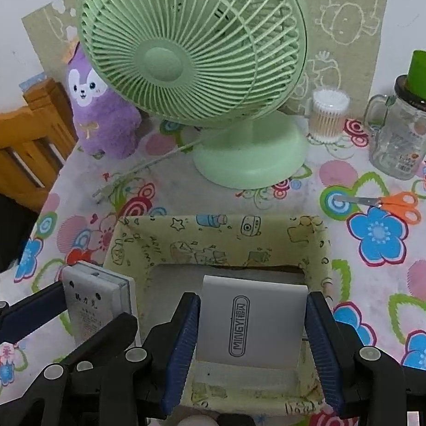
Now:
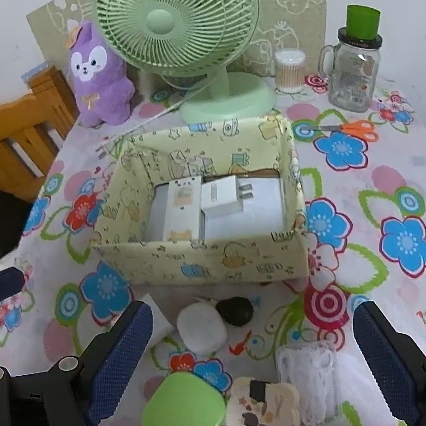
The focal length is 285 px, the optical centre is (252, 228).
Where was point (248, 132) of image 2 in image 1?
[272, 233]
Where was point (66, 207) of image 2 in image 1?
[58, 259]
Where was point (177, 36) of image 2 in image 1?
[187, 86]
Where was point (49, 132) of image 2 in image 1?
[50, 145]
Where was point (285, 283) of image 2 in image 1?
hidden
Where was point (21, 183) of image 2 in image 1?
[23, 191]
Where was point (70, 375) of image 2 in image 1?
on the gripper
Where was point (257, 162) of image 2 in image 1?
[279, 259]
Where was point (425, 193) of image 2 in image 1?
out of view
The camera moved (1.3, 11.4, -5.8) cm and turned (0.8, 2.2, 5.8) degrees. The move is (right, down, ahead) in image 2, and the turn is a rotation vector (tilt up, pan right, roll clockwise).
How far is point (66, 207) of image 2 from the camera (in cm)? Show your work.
Same point in image 1: (58, 259)
Lens distortion: too large to triangulate
Depth ≈ 39.1 cm
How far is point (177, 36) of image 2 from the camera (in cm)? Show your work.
Same point in image 1: (187, 86)
Lens distortion: too large to triangulate
Depth ≈ 26.7 cm
